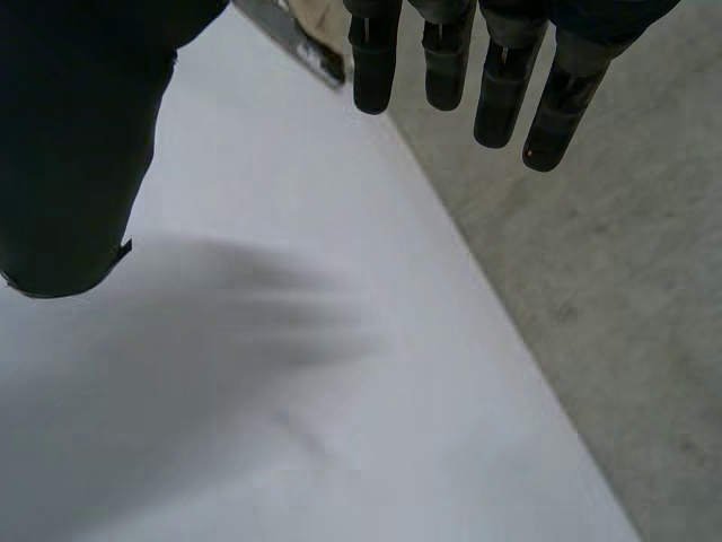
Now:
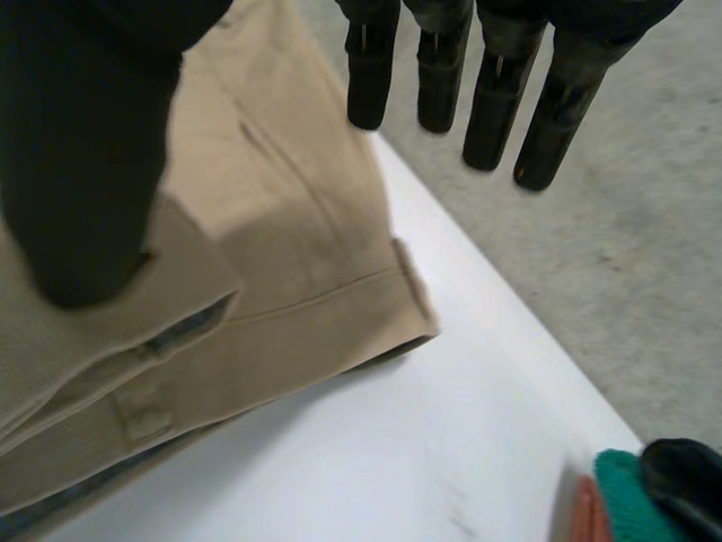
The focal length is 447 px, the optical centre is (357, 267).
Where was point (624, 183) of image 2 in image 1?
[717, 377]
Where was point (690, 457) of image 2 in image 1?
out of view
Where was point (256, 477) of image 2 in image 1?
out of view
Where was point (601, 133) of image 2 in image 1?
[698, 325]
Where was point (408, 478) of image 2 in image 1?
out of view
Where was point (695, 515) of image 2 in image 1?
out of view
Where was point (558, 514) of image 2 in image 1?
out of view
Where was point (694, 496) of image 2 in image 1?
out of view
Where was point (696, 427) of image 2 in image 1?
out of view
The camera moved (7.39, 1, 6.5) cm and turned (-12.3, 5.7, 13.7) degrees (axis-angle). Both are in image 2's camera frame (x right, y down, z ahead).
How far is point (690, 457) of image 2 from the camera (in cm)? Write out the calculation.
Match in image 1: out of view, so can't triangulate
Depth ≈ 24.5 cm
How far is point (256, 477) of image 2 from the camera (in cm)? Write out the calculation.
Match in image 1: out of view, so can't triangulate
Depth ≈ 17.4 cm
